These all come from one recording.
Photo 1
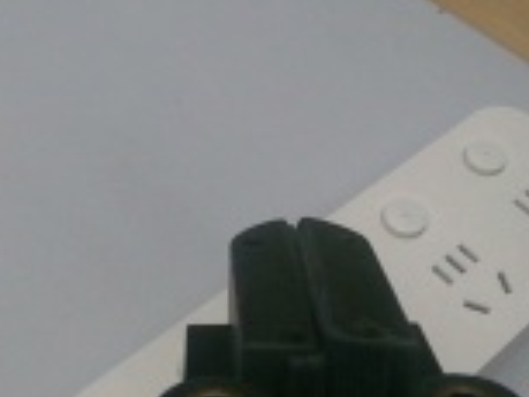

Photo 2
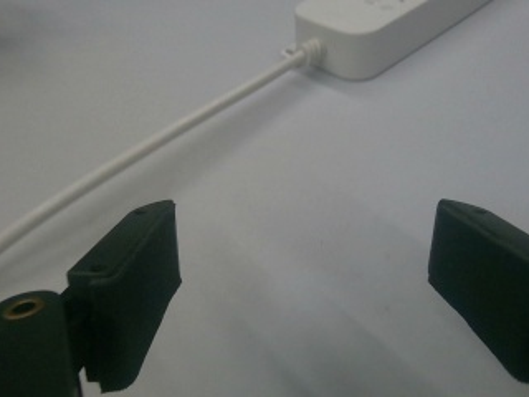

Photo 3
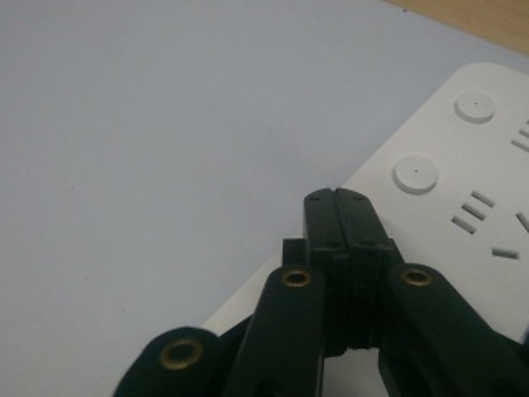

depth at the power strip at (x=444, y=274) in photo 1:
240 millimetres
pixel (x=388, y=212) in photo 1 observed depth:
251 millimetres
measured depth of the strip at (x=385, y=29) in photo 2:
205 millimetres
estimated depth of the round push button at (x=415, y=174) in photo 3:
119 millimetres
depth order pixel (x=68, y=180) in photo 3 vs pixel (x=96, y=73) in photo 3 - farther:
Pixel (x=96, y=73) in photo 3
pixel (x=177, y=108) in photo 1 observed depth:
312 millimetres
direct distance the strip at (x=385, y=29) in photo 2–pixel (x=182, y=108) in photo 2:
132 millimetres
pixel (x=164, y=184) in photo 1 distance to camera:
288 millimetres
